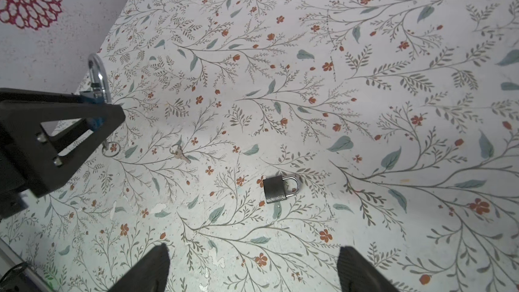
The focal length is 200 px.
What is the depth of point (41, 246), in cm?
39.4
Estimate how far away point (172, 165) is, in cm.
35.9
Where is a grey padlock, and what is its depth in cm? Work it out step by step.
Pixel: (275, 190)
Edge pixels: (263, 191), (301, 184)
Apparent size = sqrt((301 - 263)**2 + (191 - 184)**2) = 39 px
Actual size ~ 5.2 cm
Depth = focal length * actual size / apparent size = 200 * 5.2 / 39 = 26.7 cm
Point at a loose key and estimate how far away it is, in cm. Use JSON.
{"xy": [181, 154], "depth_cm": 35.8}
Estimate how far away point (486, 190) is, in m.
0.22
